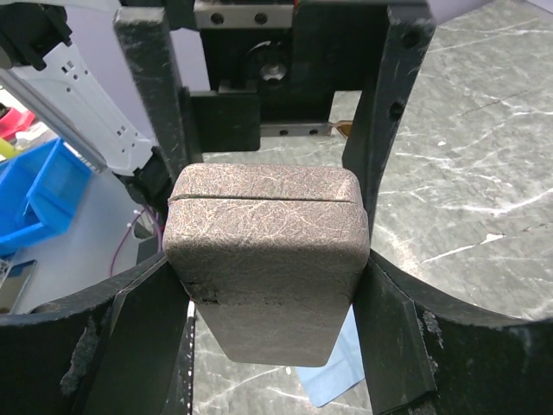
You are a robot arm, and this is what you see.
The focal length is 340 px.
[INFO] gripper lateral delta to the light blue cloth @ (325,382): right 5.4cm
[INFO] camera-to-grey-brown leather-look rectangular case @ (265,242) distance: 10.1cm
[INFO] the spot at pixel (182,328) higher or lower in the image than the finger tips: lower
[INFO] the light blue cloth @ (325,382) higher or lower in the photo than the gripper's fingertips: lower
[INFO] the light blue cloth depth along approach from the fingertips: 1.1cm
